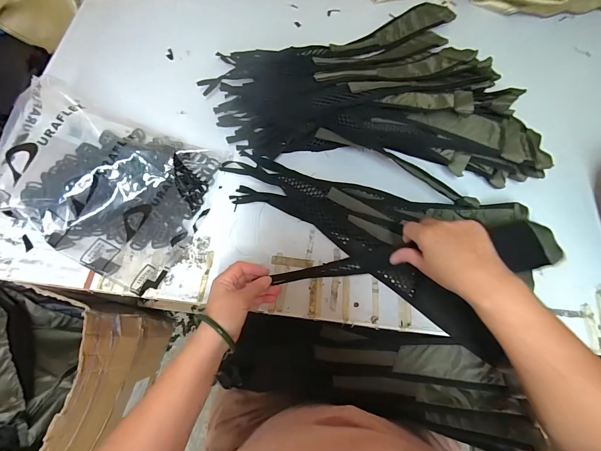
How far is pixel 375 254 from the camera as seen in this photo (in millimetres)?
501

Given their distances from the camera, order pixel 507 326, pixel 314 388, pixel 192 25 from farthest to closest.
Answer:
1. pixel 192 25
2. pixel 314 388
3. pixel 507 326

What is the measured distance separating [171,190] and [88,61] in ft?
1.317

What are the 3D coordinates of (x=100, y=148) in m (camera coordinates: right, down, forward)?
(-0.378, -0.145, 0.556)

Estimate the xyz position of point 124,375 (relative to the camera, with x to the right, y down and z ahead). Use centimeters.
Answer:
(-49.5, 41.9, 83.2)

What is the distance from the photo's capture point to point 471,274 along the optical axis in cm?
34.3

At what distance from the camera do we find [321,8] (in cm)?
71.5

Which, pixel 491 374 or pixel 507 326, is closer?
pixel 507 326

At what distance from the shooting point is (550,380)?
0.303 metres

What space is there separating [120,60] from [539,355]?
875mm

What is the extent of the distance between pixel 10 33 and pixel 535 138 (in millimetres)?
1370

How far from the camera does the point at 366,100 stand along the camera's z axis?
529 mm

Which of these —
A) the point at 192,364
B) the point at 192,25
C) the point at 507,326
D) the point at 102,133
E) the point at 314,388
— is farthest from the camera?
the point at 192,25

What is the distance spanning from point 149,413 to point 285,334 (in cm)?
20.7

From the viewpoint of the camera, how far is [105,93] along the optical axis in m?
0.616

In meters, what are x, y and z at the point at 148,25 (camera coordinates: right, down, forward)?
(-0.351, -0.460, 0.680)

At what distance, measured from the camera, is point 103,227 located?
1.662ft

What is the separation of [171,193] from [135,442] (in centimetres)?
35.3

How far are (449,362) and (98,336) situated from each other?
750 mm

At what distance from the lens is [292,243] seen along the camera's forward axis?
1.698ft

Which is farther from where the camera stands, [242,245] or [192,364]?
[242,245]

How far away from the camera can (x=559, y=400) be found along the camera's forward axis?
0.297 m

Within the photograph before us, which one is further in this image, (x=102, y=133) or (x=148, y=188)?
(x=102, y=133)
